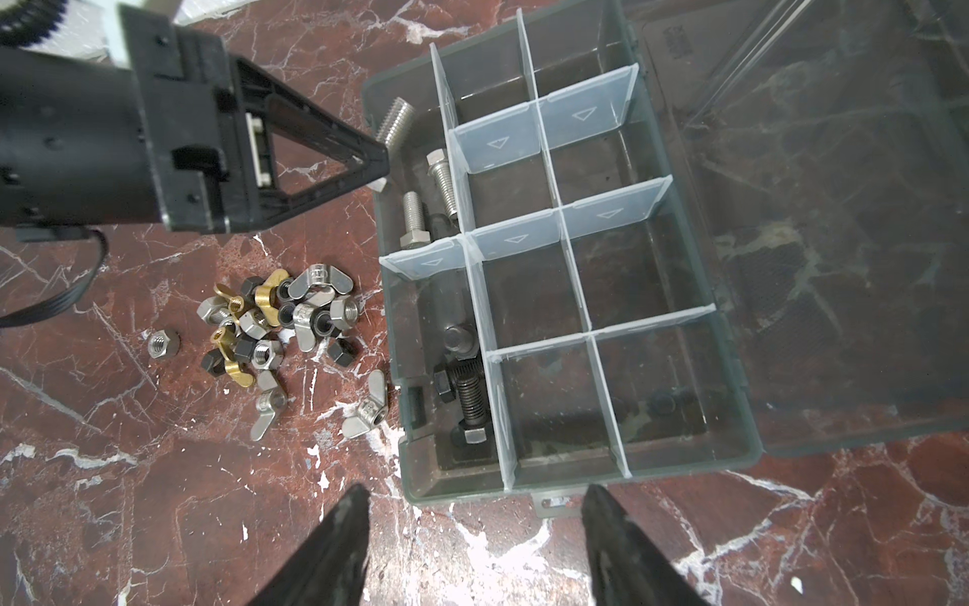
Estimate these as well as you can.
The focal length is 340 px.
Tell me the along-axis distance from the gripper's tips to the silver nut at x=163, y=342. 21.9 centimetres.
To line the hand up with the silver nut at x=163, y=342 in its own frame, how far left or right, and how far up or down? 30.9 centimetres left, 9.2 centimetres down.
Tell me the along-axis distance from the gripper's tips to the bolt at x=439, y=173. 23.0 centimetres.
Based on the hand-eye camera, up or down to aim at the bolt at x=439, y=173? Up.
